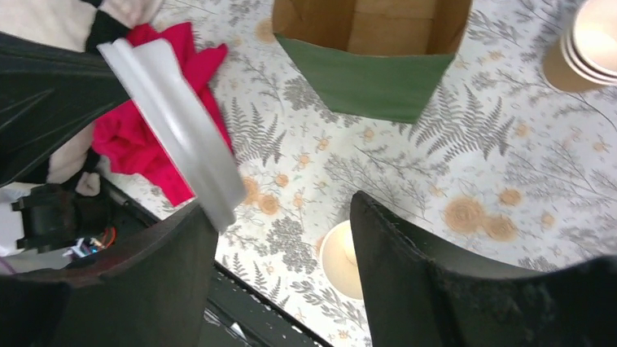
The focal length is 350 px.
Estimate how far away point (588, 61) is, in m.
0.305
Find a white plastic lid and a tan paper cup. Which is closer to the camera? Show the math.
White plastic lid: at (144, 65), depth ≈ 11.3 cm
Tan paper cup: at (336, 253), depth ≈ 38.2 cm
Comparison: 11.3 < 38.2
Answer: white plastic lid
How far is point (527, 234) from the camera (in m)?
0.408
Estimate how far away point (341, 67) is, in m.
0.253
